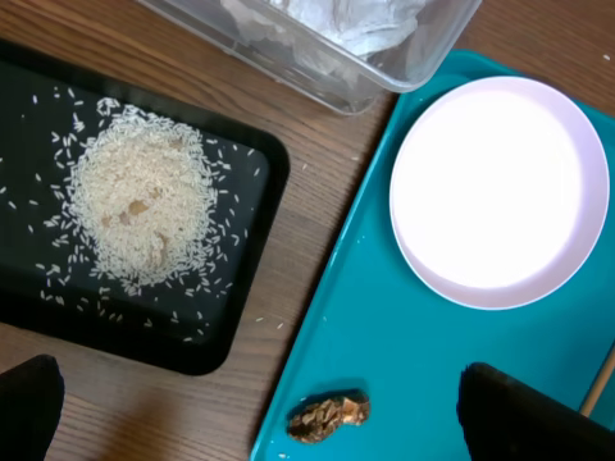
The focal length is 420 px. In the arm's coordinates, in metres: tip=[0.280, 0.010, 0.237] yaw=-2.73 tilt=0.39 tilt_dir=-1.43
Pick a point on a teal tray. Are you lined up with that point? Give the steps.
Teal tray: pixel (391, 341)
Spot straight below the gripper: (229, 248)
Error right in the picture ~ 0.139 m
Error up in the picture ~ -0.081 m
Picture right, in the arm's axes = (cos(yaw), sin(yaw)) = (cos(-2.73), sin(-2.73)) = (-0.916, -0.400)
Picture up, in the arm's axes = (-sin(yaw), cos(yaw)) = (0.400, -0.916)
Move = error right * picture right + error up * picture up = 0.139 * (-0.916, -0.400) + (-0.081) * (0.400, -0.916) = (-0.160, 0.019) m
Goal = tip + move = (0.280, 0.010) + (-0.160, 0.019) = (0.120, 0.029) m
Length of the move = sqrt((-0.160)**2 + 0.019**2) = 0.161 m
Lined up (within 0.02 m)? 0.161 >= 0.02, so no
